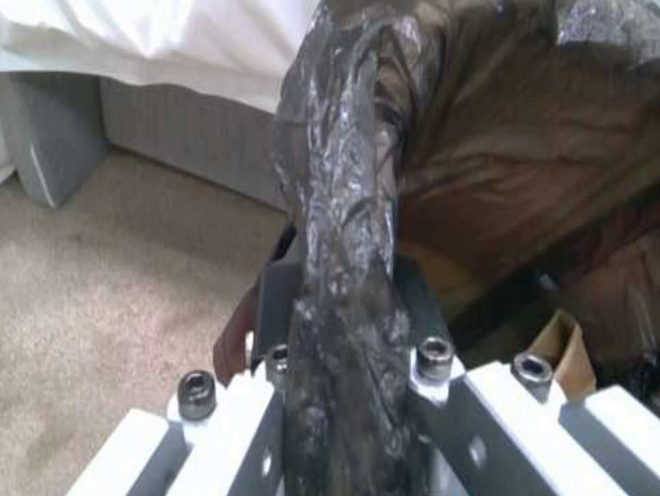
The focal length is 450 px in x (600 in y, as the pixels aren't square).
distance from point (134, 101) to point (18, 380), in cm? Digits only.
33.1

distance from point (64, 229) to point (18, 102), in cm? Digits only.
16.0

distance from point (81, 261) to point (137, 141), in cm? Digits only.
16.9

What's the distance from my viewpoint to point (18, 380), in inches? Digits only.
20.3

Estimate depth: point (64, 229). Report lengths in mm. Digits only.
656

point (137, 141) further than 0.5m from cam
Yep.

